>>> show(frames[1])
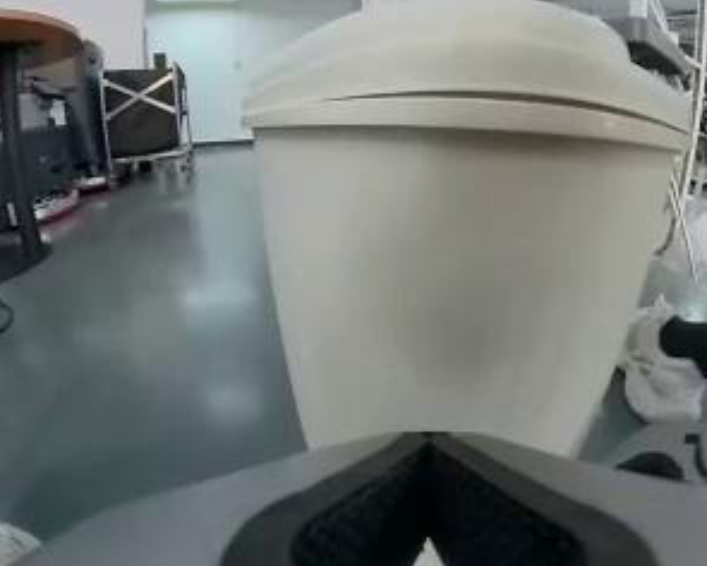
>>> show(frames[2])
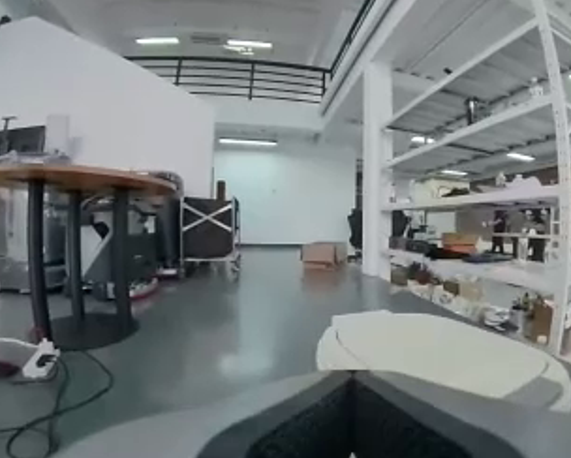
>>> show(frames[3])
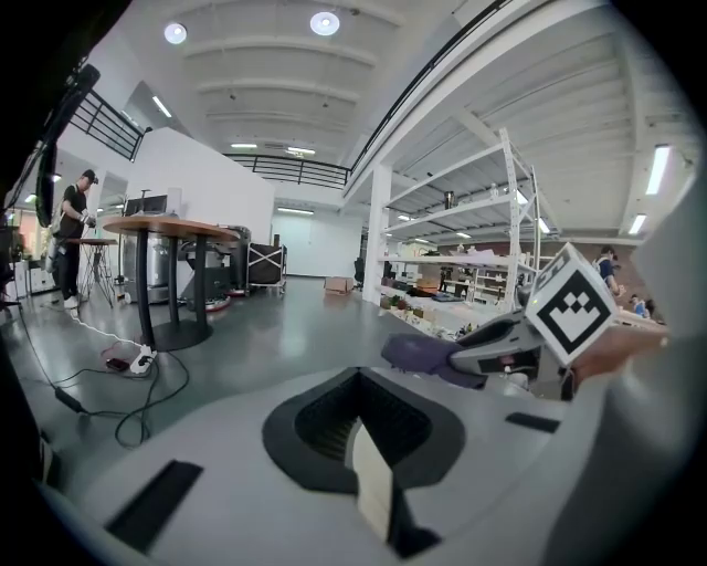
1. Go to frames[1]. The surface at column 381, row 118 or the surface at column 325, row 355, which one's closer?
the surface at column 381, row 118
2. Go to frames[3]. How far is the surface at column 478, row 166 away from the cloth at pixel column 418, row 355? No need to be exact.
~170 cm
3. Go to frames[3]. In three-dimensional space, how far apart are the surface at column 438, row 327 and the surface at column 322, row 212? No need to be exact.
~519 cm
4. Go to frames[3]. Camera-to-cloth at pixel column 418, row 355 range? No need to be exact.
~21 cm
